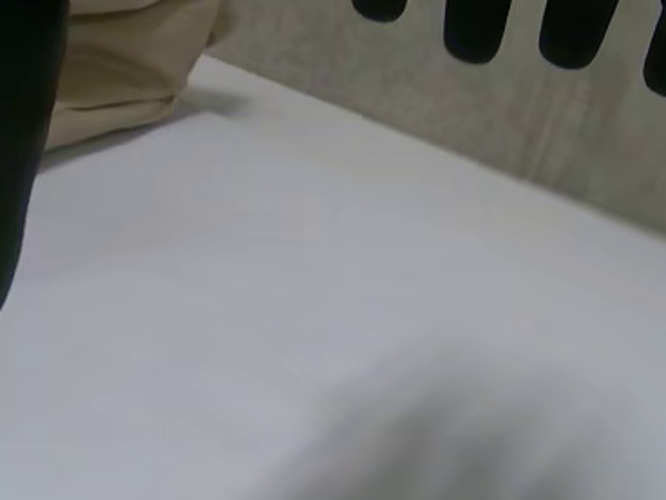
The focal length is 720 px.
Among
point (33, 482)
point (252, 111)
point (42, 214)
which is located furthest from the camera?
point (252, 111)

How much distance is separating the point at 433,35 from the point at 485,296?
331 mm

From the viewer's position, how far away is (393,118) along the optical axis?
2.261ft

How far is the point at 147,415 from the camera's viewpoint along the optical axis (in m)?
0.27

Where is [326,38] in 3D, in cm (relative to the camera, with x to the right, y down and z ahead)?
(-0.6, -20.8, 71.7)

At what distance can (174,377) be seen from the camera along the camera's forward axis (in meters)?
0.29

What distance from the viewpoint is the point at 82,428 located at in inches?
10.34

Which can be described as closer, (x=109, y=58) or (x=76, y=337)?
(x=76, y=337)

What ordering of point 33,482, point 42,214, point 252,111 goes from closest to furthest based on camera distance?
point 33,482
point 42,214
point 252,111

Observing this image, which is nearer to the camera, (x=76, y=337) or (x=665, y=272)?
(x=76, y=337)

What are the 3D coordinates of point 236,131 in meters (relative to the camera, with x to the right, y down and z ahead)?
(-0.076, -0.093, 0.569)

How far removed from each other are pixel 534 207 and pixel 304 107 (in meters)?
0.25

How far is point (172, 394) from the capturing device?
0.28 meters

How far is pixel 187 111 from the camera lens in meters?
0.59

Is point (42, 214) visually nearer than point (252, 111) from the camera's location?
Yes

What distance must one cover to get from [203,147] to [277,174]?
0.198ft

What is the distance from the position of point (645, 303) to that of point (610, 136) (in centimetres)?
19.2

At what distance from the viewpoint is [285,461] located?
0.871ft

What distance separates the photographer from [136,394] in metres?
0.28

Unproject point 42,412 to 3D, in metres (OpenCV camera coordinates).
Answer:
(-0.108, 0.060, 0.265)

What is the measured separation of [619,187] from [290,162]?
270 mm

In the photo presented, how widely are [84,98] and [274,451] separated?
0.992 feet

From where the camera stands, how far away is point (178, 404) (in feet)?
0.92
